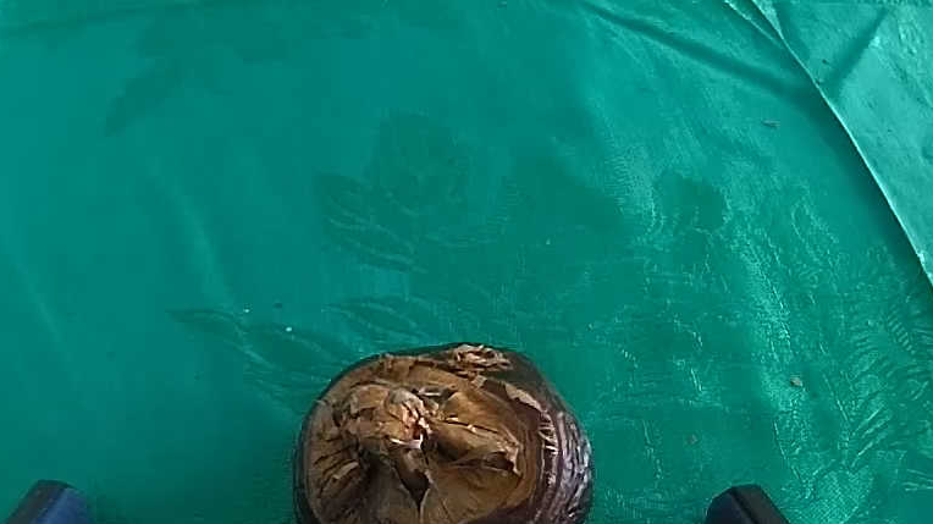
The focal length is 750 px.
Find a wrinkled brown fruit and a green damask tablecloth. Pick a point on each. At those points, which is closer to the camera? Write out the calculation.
Wrinkled brown fruit: pixel (442, 465), depth ~ 9.3 cm
Green damask tablecloth: pixel (399, 59), depth ~ 18.1 cm
Compare the depths: 9.3 < 18.1
Closer to the camera: wrinkled brown fruit
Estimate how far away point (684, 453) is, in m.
0.118
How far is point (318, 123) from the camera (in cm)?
16.7
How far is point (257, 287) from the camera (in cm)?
14.0
